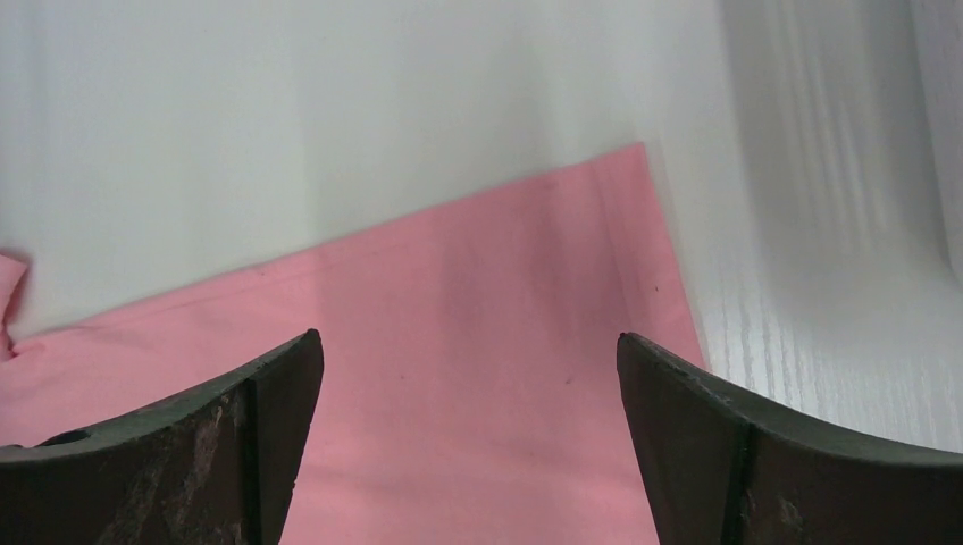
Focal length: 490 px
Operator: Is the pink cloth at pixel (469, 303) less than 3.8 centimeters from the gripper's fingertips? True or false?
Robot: False.
